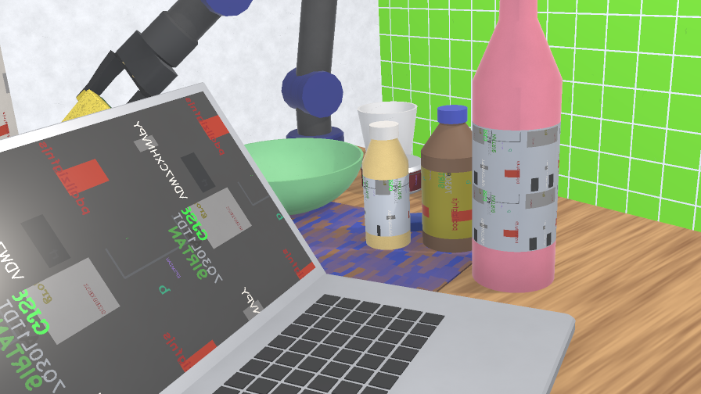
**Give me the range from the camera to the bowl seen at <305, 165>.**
roughly 38.2 inches

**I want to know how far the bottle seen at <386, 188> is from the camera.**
roughly 28.7 inches

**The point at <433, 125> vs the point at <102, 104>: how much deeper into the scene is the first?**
roughly 13.0 inches

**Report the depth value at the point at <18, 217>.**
roughly 18.4 inches

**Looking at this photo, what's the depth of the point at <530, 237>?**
roughly 24.8 inches

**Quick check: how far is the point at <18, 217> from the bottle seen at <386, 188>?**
roughly 14.3 inches

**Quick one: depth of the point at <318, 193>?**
roughly 32.3 inches

